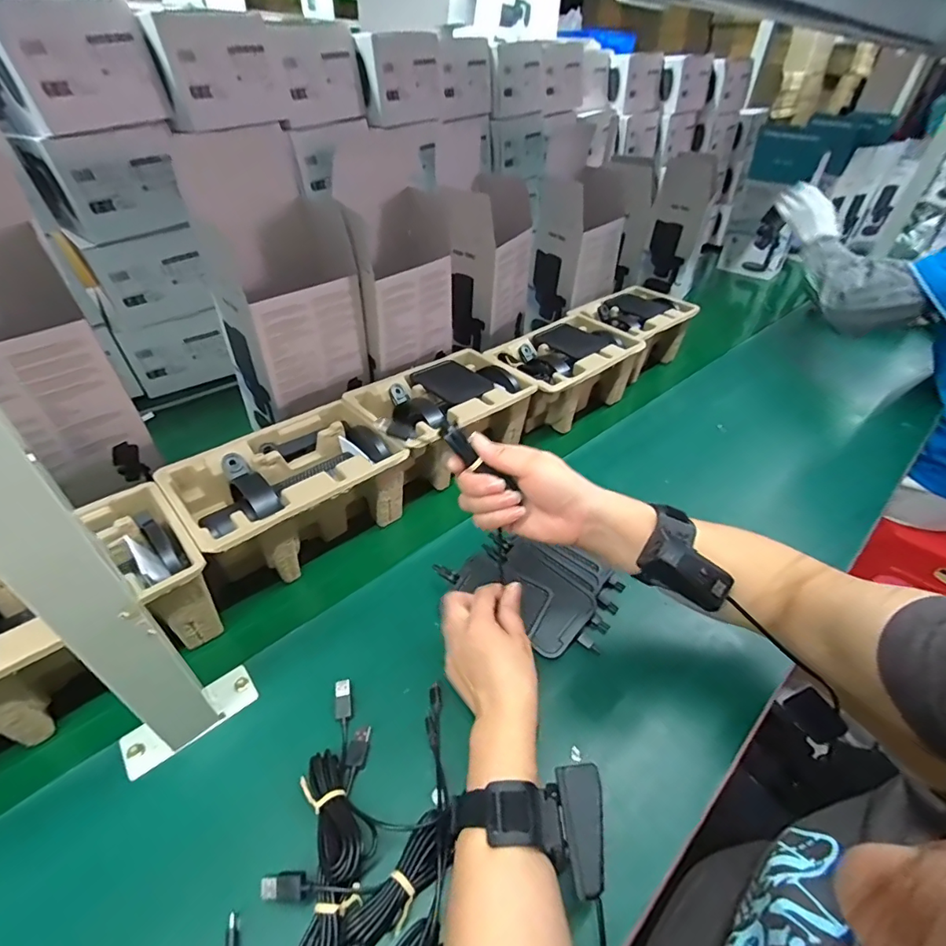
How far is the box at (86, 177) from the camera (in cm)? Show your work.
Opposite edges: (7, 138), (186, 220)
Real size ~ 26.7 cm
Size in the image = sqrt((186 - 7)**2 + (220 - 138)**2) = 197 px
Focal length ~ 470 px
Distance = focal length * real size / size in the image = 470 * 26.7 / 197 = 63.7 cm
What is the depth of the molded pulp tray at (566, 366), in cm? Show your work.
Opposite edges: (532, 400), (645, 347)
Real size ~ 20.5 cm
Size in the image = sqrt((645 - 532)**2 + (400 - 347)**2) = 125 px
Distance = focal length * real size / size in the image = 470 * 20.5 / 125 = 77.1 cm
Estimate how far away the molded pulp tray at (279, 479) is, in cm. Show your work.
Opposite edges: (192, 538), (410, 453)
Real size ~ 26.9 cm
Size in the image = sqrt((410 - 192)**2 + (538 - 453)**2) = 234 px
Distance = focal length * real size / size in the image = 470 * 26.9 / 234 = 54.0 cm
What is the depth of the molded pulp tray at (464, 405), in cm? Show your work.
Opposite edges: (344, 397), (535, 386)
Real size ~ 26.5 cm
Size in the image = sqrt((535 - 344)**2 + (397 - 386)**2) = 191 px
Distance = focal length * real size / size in the image = 470 * 26.5 / 191 = 65.2 cm
